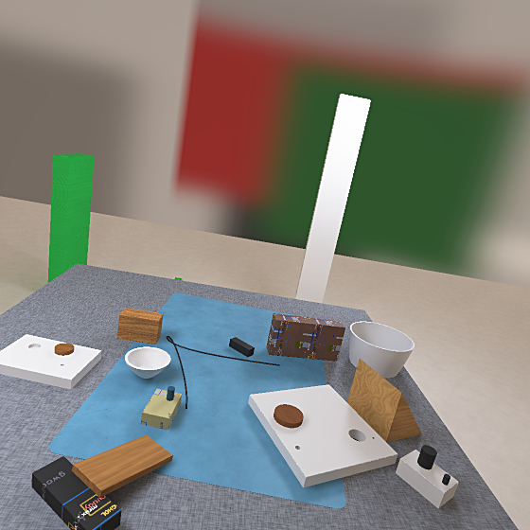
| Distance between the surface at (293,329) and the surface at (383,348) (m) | 0.206 metres |
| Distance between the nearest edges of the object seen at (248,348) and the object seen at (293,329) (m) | 0.039 metres |
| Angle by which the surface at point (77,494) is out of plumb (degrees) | 90° |
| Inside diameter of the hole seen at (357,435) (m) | 0.030 metres |
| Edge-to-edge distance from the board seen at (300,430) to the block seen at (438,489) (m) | 0.013 metres |
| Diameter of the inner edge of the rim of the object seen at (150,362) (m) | 0.076 metres |
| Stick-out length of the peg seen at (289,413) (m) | 0.009 metres |
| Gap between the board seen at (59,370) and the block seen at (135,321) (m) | 0.090 metres |
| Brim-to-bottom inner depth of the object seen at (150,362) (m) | 0.028 metres |
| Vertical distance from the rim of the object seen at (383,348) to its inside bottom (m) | 0.072 metres |
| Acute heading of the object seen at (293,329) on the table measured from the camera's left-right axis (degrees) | 8° |
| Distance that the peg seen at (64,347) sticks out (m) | 0.008 metres |
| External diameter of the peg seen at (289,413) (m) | 0.052 metres |
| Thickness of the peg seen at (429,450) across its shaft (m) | 0.023 metres |
